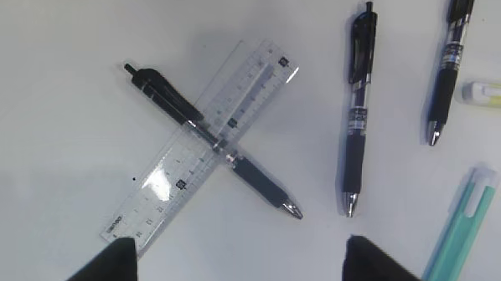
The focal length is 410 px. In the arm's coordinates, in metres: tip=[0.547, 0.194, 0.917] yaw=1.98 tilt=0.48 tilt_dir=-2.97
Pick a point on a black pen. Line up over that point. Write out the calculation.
Black pen: pixel (364, 27)
Going straight down, the gripper lands at: (210, 228)
Gap right in the picture ≈ 0.101 m
Gap up in the picture ≈ 0.135 m
Picture right, in the arm's axes = (cos(yaw), sin(yaw)) = (cos(1.98), sin(1.98)) = (-0.398, 0.917)
Picture up, in the arm's axes = (-sin(yaw), cos(yaw)) = (-0.917, -0.398)
Move = gap right * picture right + gap up * picture up = 0.101 * (-0.398, 0.917) + 0.135 * (-0.917, -0.398) = (-0.164, 0.039) m
Goal = tip + move = (0.547, 0.194) + (-0.164, 0.039) = (0.383, 0.233) m
Distance to move = sqrt((-0.164)^2 + 0.039^2) = 0.169 m
Lined up before the move (within 0.02 m)? 0.169 >= 0.02, so no
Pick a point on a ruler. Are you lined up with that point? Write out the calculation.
Ruler: pixel (187, 160)
Going straight down, the gripper lands at: (210, 228)
Gap right in the picture ≈ -0.015 m
Gap up in the picture ≈ 0.043 m
Picture right, in the arm's axes = (cos(yaw), sin(yaw)) = (cos(1.98), sin(1.98)) = (-0.398, 0.917)
Picture up, in the arm's axes = (-sin(yaw), cos(yaw)) = (-0.917, -0.398)
Move = gap right * picture right + gap up * picture up = -0.015 * (-0.398, 0.917) + 0.043 * (-0.917, -0.398) = (-0.033, -0.031) m
Goal = tip + move = (0.547, 0.194) + (-0.033, -0.031) = (0.514, 0.163) m
Distance to move = sqrt((-0.033)^2 + (-0.031)^2) = 0.045 m
Lined up (within 0.02 m)? 0.045 >= 0.02, so no
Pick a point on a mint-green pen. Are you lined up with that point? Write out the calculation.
Mint-green pen: pixel (442, 275)
Going straight down, the gripper lands at: (210, 228)
Gap right in the picture ≈ 0.151 m
Gap up in the picture ≈ -0.029 m
Picture right, in the arm's axes = (cos(yaw), sin(yaw)) = (cos(1.98), sin(1.98)) = (-0.398, 0.917)
Picture up, in the arm's axes = (-sin(yaw), cos(yaw)) = (-0.917, -0.398)
Move = gap right * picture right + gap up * picture up = 0.151 * (-0.398, 0.917) + (-0.029) * (-0.917, -0.398) = (-0.034, 0.150) m
Goal = tip + move = (0.547, 0.194) + (-0.034, 0.150) = (0.513, 0.344) m
Distance to move = sqrt((-0.034)^2 + 0.150^2) = 0.154 m
Lined up (within 0.02 m)? 0.154 >= 0.02, so no
